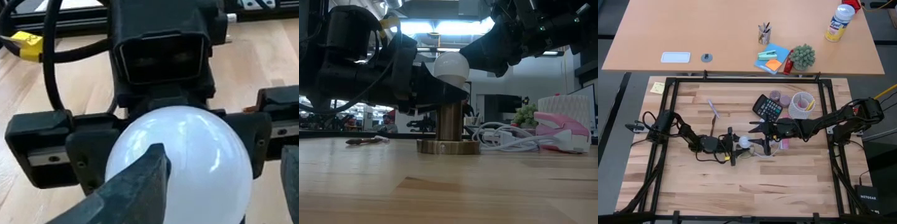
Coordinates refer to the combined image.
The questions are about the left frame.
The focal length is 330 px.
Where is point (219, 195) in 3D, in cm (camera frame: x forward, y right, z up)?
(12.0, 2.6, -3.1)

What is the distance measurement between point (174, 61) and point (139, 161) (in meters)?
0.090

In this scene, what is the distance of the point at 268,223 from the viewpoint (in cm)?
24.2

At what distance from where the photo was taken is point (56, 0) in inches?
6.80

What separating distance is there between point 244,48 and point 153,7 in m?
0.310

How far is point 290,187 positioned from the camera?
0.093 metres

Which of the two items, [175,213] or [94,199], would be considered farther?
[175,213]

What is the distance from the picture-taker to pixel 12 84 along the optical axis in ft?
1.537

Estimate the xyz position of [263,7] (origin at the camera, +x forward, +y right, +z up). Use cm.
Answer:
(48.4, 17.2, 15.8)

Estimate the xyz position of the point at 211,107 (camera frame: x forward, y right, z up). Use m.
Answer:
(0.359, 0.068, 0.005)

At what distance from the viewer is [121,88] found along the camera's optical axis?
0.620 feet

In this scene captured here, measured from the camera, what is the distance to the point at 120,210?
0.219 feet

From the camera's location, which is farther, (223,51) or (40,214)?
(223,51)

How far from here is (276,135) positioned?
19.3 cm

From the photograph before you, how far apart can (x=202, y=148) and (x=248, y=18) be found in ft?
1.414

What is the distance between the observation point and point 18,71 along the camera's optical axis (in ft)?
1.623

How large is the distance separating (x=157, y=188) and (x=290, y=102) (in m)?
0.122

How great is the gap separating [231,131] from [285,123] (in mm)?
70

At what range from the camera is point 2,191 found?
318mm

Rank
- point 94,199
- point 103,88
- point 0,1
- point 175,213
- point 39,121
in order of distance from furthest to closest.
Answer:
point 0,1, point 103,88, point 39,121, point 175,213, point 94,199

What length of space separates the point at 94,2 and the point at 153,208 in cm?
57.1

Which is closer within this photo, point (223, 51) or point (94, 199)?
point (94, 199)

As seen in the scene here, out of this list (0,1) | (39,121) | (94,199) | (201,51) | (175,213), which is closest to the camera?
(94,199)
